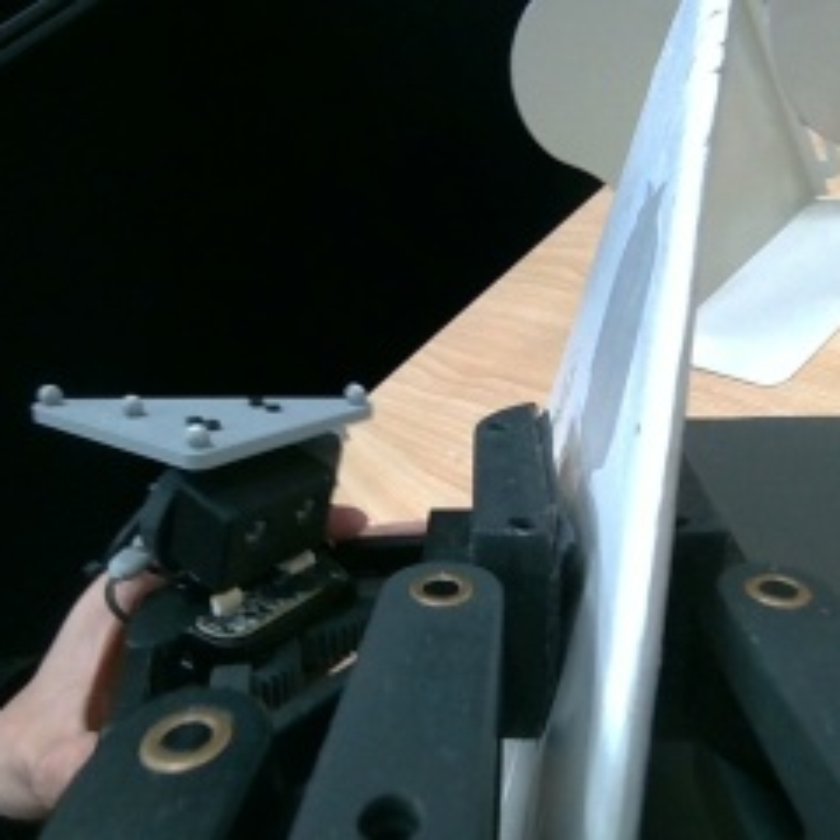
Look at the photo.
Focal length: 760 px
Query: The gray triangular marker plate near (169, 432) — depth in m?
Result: About 0.197 meters.
